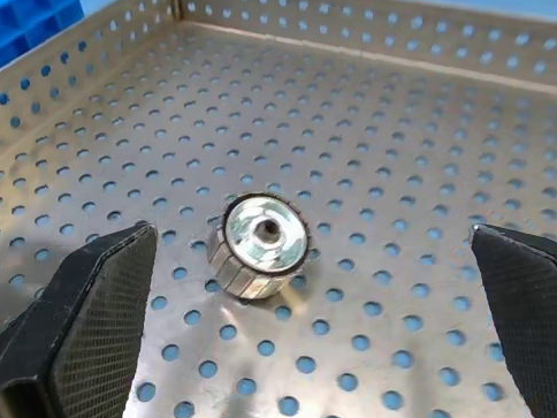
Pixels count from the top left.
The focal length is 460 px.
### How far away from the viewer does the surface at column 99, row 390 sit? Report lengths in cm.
6.9 centimeters

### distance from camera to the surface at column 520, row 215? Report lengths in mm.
217 millimeters

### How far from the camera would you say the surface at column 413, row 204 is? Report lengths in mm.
222 millimeters

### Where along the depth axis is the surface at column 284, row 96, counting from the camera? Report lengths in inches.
11.2 inches

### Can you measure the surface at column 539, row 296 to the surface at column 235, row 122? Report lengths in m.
0.208 meters

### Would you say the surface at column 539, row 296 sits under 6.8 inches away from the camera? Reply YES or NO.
YES

